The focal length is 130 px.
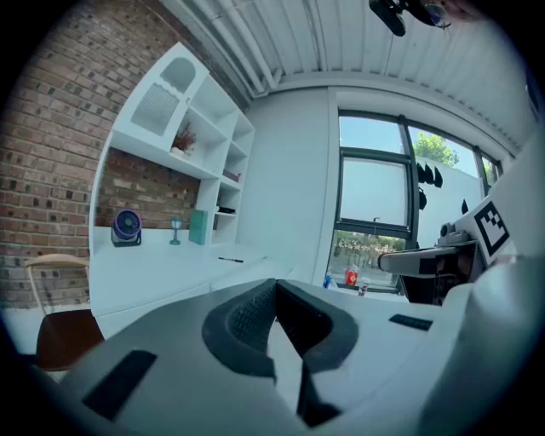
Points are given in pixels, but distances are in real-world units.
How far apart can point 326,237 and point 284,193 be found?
0.526 metres

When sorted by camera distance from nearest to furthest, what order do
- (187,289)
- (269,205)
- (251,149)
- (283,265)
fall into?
(187,289) < (283,265) < (269,205) < (251,149)

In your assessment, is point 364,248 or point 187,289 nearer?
point 187,289

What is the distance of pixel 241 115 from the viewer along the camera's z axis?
0.953 m

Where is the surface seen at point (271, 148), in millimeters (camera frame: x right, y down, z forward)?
(-33, -689, 1211)

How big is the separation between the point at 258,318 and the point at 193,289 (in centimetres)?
43.5

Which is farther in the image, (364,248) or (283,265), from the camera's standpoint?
(364,248)

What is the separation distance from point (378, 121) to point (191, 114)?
214.6cm

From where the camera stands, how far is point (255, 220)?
1165 mm

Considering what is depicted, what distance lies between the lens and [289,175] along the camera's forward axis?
1.143 metres

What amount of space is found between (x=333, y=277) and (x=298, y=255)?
66.2 centimetres

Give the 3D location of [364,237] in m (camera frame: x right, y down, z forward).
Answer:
(1.020, 0.232, 1.273)

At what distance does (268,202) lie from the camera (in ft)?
3.791

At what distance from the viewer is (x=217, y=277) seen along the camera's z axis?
481 mm

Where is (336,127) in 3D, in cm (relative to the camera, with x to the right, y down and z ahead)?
(63.3, -91.2, 108.2)

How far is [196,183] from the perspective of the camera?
40.08 inches

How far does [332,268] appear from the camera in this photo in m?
1.361

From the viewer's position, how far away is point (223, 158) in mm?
886

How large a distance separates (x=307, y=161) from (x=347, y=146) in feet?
2.322

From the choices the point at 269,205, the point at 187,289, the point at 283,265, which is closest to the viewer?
the point at 187,289

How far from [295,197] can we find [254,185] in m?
0.411

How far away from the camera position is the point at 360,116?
1.281 meters
